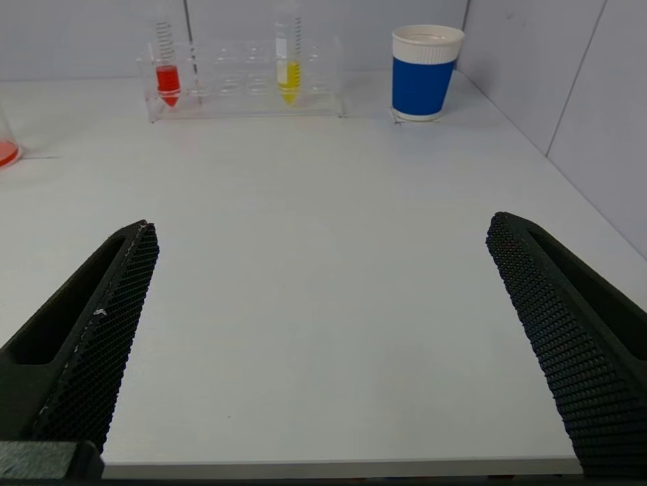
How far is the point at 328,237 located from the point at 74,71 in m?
0.56

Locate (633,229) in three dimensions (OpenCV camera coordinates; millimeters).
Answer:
(233, -10, 350)

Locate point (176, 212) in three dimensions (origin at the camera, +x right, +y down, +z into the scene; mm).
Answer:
(-128, -26, 372)

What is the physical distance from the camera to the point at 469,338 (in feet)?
0.90

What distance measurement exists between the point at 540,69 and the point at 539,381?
348 millimetres

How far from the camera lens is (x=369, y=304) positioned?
0.963 feet

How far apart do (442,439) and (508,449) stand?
0.101 ft

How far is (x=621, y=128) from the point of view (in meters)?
0.35

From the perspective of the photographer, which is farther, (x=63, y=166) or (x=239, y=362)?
(x=63, y=166)

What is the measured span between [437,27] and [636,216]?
12.03 inches

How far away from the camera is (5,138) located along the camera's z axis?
1.425 feet

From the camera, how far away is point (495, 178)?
0.43 meters

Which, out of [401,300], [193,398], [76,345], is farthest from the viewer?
[401,300]

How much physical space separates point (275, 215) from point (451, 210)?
0.492 feet

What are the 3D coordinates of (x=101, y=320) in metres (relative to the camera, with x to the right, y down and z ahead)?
(-0.044, 0.015, 0.082)

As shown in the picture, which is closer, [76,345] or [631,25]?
[76,345]

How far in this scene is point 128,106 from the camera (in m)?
0.56

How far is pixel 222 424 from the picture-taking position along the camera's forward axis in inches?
8.74

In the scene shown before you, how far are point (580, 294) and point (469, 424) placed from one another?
0.16 meters

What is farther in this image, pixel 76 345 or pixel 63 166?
pixel 63 166

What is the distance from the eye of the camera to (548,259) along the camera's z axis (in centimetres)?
10.1

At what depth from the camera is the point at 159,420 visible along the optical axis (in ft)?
0.73

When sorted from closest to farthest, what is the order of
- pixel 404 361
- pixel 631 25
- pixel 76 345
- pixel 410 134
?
pixel 76 345
pixel 404 361
pixel 631 25
pixel 410 134
